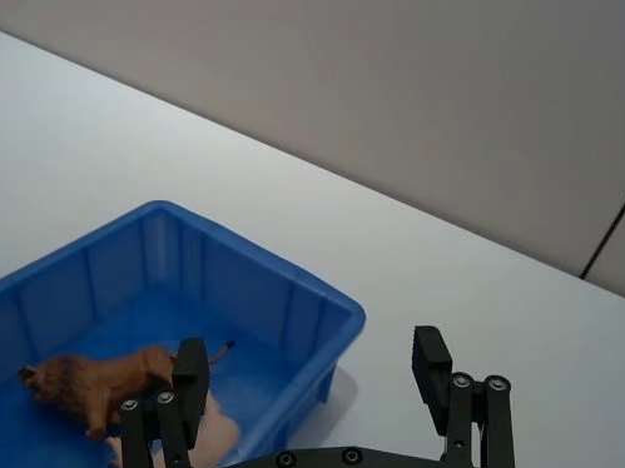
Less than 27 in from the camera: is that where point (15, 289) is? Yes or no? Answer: Yes.
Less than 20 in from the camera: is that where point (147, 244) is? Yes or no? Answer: Yes.
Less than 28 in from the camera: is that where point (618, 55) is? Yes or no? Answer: Yes.
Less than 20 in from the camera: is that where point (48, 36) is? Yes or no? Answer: No.
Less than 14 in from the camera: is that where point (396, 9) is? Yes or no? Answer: No.
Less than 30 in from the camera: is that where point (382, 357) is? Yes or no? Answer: Yes.
